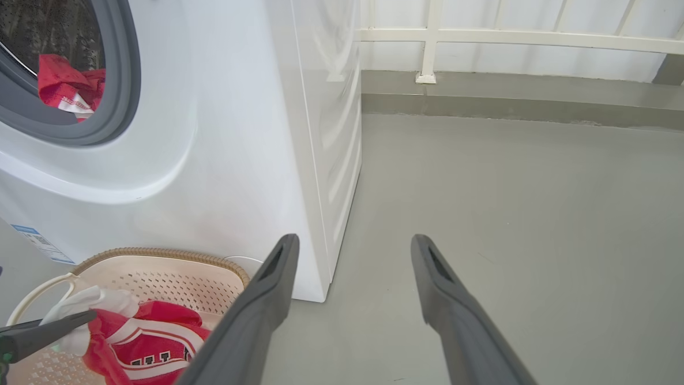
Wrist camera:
The blue label at x=34, y=240 and point x=145, y=249: which is further from the camera?
Answer:
the blue label at x=34, y=240
For the log: distance between the blue label at x=34, y=240 and point x=626, y=348?
Answer:
43.1 in
Please determine whether point x=102, y=224 is closer to the camera than point x=632, y=107. (yes/no)
Answer:
yes
how far away is point x=523, y=23 from the camera in this shot
Answer:
39.5 in
How far is point x=102, y=224 located from point x=145, y=249?
Answer:
3.2 in
I want to know how far point x=626, y=348 is from the camera.
Answer:
16.1 in
depth from camera for point x=37, y=234
Answer:
20.2 in
